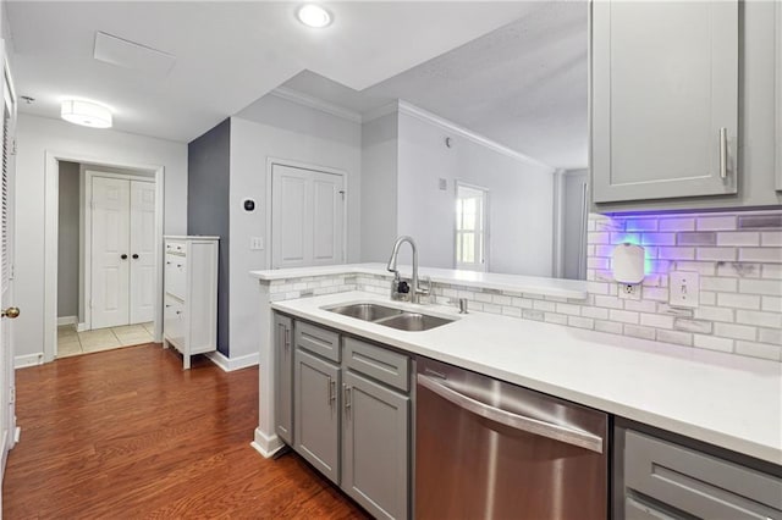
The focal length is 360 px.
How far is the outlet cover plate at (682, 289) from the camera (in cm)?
130.4
